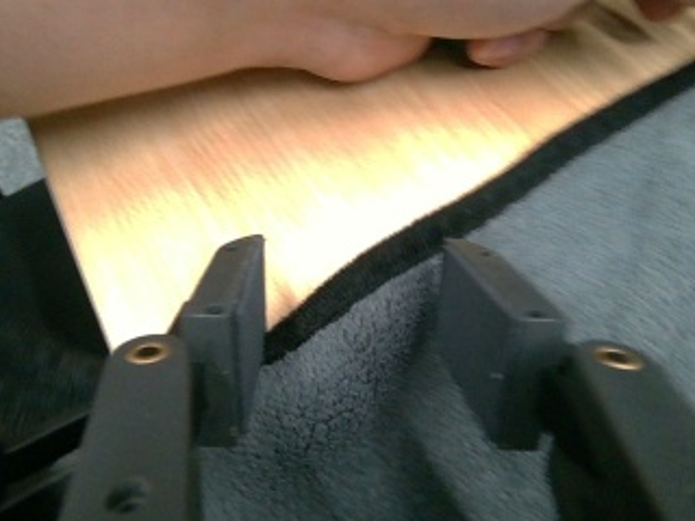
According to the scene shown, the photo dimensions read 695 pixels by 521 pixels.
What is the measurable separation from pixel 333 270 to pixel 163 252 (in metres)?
0.043

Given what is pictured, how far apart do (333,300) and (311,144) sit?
49mm

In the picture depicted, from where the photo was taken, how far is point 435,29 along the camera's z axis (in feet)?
0.388

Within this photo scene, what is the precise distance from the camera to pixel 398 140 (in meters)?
0.138

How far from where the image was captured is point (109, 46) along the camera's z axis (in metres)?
0.096

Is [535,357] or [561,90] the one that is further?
[561,90]

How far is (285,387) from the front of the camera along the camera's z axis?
9.1cm

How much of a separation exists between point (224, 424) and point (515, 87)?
13.3 centimetres

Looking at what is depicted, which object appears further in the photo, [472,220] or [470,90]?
[470,90]

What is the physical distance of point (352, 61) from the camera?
0.415 ft

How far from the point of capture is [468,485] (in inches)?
3.56

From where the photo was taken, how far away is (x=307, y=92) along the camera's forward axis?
143 mm

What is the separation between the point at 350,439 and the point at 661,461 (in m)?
0.063

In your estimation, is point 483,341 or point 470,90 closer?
point 483,341

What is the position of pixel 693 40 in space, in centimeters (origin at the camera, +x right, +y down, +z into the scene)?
(11.8, -7.6, 16.9)

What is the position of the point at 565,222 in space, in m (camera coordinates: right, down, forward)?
(0.059, -0.010, 0.133)

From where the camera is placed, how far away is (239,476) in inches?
3.26
